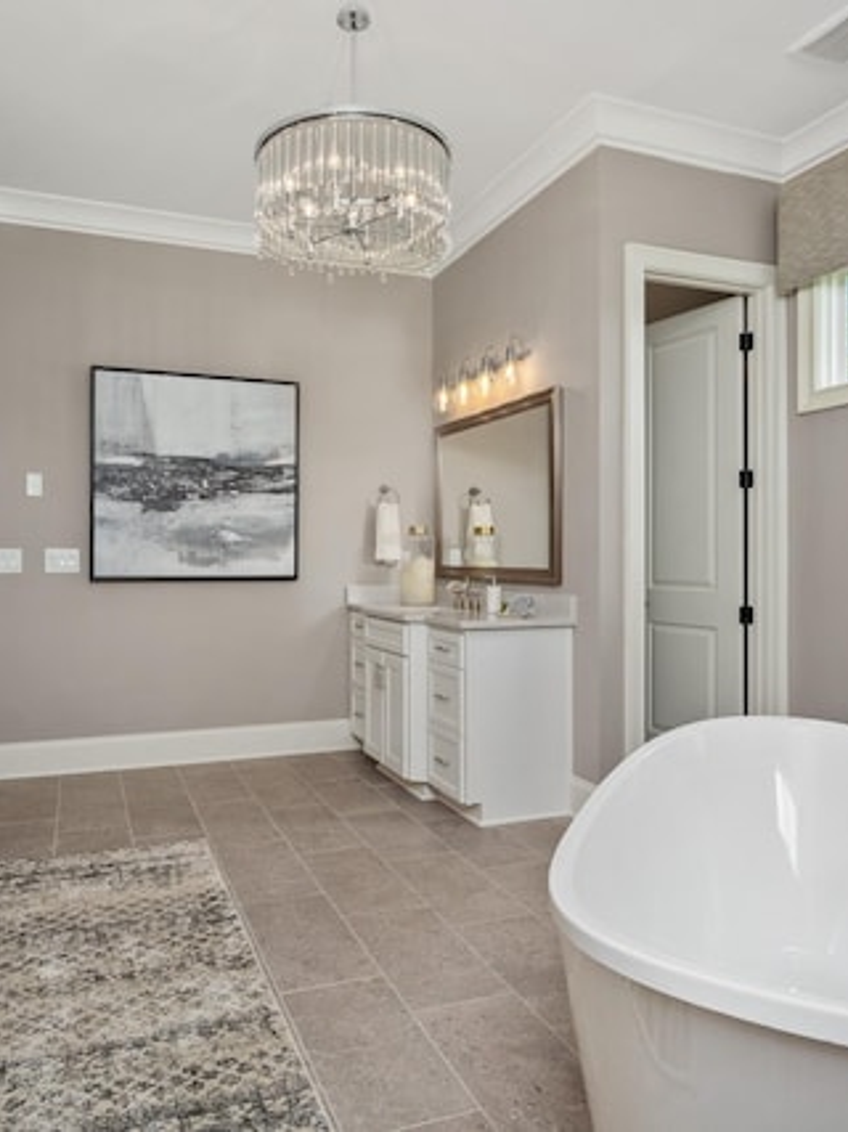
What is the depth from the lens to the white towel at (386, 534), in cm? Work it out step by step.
Opposite edges: (388, 494), (388, 565)
Real span across the view ~ 40.4 cm
Span in the image = 565 - 494 = 71 px
Focal length ~ 820 px
Distance from the camera = focal length * real span / span in the image = 820 * 40.4 / 71 = 466.6 cm
